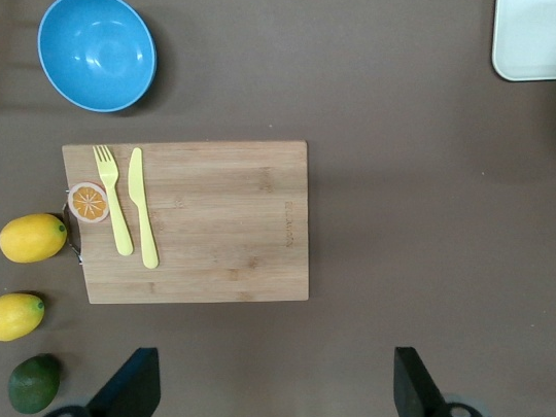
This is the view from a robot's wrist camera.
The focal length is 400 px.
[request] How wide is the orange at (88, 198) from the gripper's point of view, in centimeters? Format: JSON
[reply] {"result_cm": 5.4}
